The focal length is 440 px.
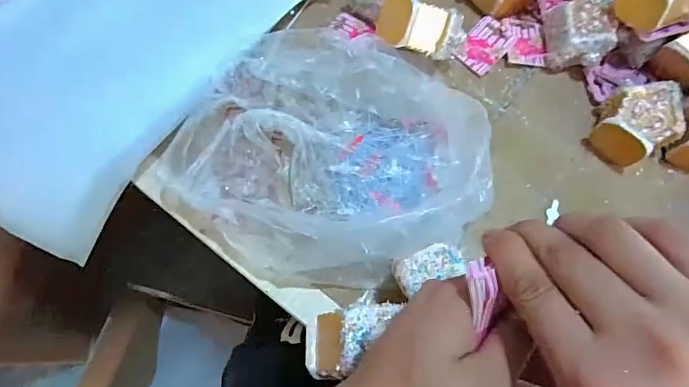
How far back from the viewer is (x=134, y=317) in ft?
2.347

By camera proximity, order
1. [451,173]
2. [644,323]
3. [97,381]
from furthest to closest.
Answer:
[97,381] → [451,173] → [644,323]

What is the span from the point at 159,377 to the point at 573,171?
0.768m

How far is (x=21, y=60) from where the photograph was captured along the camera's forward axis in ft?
1.349

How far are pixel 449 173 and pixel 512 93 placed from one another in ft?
0.513

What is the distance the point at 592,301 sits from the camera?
0.177m

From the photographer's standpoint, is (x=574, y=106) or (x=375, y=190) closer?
(x=375, y=190)

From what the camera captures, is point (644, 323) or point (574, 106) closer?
point (644, 323)

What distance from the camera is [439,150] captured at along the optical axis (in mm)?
409

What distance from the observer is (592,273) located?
18.3 centimetres

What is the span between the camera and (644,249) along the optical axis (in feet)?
0.584

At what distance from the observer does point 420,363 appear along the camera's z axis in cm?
20.3

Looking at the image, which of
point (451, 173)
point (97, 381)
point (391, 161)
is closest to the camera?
point (451, 173)

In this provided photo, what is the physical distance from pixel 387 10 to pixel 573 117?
0.219 m

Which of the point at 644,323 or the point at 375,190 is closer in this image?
the point at 644,323

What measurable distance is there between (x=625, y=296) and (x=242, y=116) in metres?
0.326

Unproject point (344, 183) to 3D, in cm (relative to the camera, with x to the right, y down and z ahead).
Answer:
(0.0, -0.9, 41.1)

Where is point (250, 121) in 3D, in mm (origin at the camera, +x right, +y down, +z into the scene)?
(-85, -65, 398)

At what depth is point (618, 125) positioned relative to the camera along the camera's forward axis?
0.411 meters

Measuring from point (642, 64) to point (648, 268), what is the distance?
1.284ft

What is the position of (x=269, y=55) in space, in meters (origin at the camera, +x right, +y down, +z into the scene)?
(-0.075, -0.139, 0.441)

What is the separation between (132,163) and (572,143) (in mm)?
434

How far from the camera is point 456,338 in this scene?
0.673 feet
